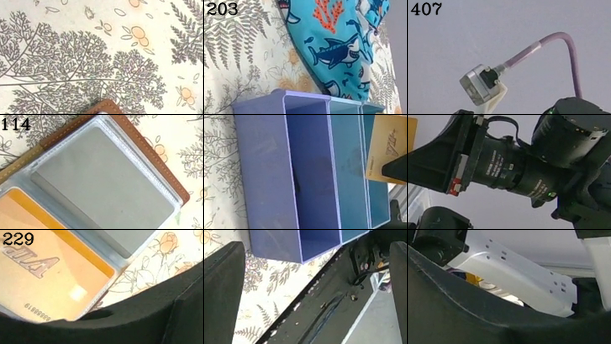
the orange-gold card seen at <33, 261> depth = 223 millimetres
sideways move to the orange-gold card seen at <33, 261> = Left: 179 millimetres
